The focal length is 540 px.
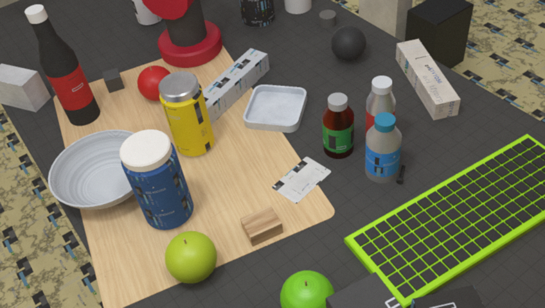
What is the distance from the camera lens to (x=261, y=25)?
1174 mm

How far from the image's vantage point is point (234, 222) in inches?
32.50

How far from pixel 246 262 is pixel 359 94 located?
1.307 ft

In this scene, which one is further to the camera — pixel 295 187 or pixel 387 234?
pixel 295 187

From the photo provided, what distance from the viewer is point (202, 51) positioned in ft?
3.564

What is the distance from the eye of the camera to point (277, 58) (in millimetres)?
1099

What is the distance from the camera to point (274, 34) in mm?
1158

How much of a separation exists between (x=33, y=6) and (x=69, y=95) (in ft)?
0.536

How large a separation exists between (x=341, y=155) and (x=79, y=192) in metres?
0.434

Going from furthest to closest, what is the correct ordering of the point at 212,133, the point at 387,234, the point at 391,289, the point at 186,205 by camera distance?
the point at 212,133
the point at 186,205
the point at 387,234
the point at 391,289

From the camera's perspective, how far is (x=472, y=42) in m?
2.501

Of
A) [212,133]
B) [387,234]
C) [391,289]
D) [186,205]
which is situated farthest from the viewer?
[212,133]

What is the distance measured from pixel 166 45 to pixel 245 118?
0.903 feet

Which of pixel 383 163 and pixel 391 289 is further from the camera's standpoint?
pixel 383 163

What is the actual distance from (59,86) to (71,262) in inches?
43.78

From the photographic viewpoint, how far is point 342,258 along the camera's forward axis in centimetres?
76.4

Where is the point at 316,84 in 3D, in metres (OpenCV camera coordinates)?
(0.084, -0.132, 1.031)

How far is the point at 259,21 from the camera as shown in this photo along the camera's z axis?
1.165 metres

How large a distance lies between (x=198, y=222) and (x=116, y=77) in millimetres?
390

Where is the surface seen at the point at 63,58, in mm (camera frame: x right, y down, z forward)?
(-354, -162, 918)

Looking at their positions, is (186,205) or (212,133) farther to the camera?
(212,133)

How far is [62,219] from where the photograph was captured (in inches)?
79.71

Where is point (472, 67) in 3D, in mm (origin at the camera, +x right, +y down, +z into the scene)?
(876, -382, 2383)
